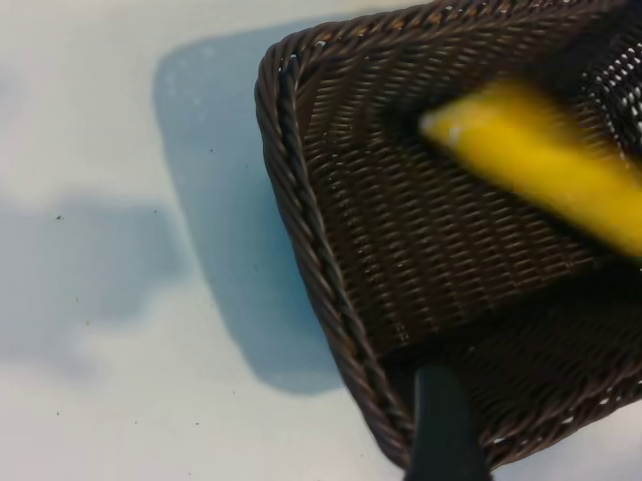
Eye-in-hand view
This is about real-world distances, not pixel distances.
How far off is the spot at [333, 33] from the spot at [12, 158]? approximately 175 mm
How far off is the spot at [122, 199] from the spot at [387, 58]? approximately 160 mm
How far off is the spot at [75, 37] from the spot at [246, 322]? approximately 184 mm
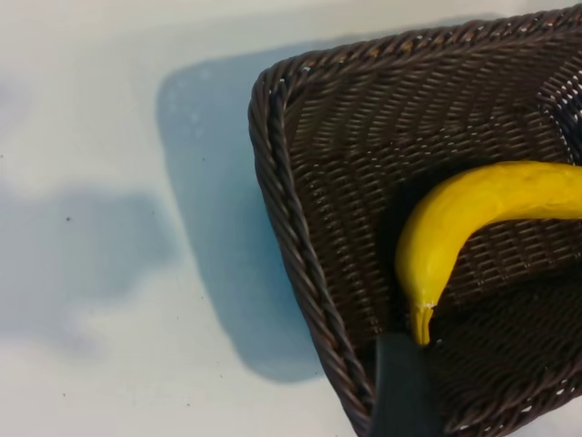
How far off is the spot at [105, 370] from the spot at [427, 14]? approximately 351 mm
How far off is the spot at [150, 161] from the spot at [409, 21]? approximately 235 mm
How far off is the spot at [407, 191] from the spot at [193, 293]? approximately 165 mm
